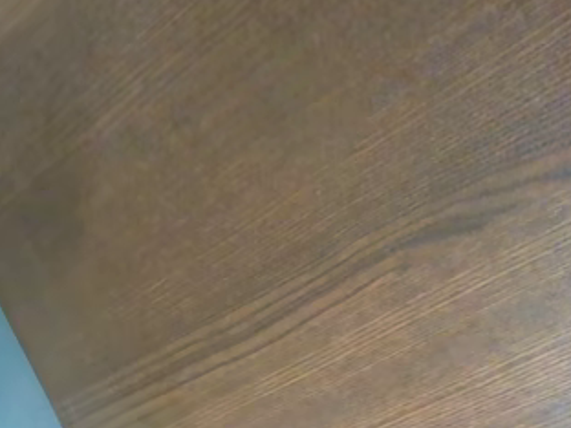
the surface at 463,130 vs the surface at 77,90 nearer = surface at 463,130
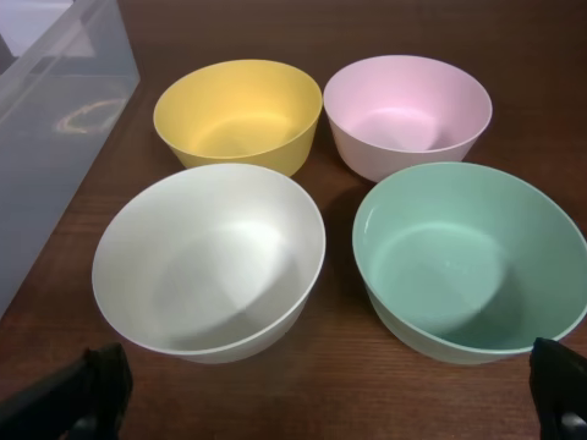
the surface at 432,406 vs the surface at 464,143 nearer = surface at 432,406
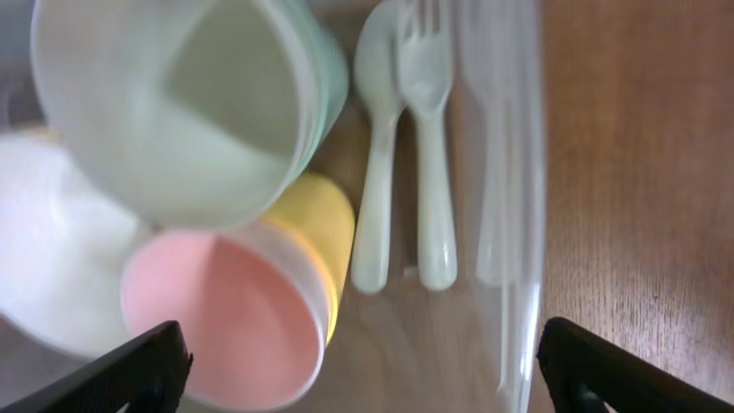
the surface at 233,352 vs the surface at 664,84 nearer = surface at 233,352
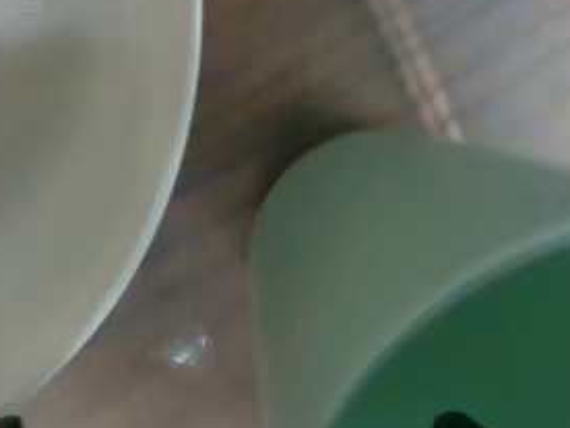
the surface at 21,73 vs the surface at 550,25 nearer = surface at 21,73
